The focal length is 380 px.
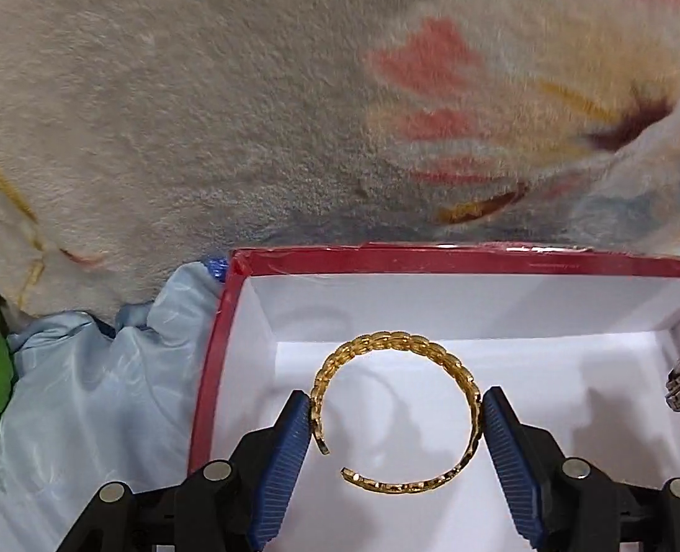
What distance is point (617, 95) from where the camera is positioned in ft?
0.445

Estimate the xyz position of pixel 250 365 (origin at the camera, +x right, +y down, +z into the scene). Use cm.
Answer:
(-4.8, 4.7, 19.6)

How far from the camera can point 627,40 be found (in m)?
0.109

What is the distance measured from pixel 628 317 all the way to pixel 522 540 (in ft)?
0.559

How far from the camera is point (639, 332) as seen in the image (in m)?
0.230

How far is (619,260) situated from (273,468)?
201 mm

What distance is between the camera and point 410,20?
0.400 feet

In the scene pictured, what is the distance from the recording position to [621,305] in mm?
202

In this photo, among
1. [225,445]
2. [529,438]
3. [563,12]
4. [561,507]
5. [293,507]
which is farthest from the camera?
[293,507]

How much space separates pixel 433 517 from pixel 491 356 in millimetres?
111

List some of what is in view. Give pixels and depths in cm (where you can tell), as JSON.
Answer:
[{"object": "red box", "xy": [481, 258], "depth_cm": 17.9}, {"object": "grey floral blanket", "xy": [332, 80], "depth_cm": 14.8}, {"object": "gold open bangle", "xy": [402, 344]}]

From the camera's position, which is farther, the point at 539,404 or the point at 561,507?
the point at 539,404

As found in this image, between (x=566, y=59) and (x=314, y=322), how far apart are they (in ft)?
0.642

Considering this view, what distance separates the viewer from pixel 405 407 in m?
0.218

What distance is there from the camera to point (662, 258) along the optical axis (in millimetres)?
165

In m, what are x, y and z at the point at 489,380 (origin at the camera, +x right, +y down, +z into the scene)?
(0.095, 0.067, 0.224)

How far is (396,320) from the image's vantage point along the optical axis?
0.736 feet

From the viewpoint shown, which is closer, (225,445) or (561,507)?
(561,507)
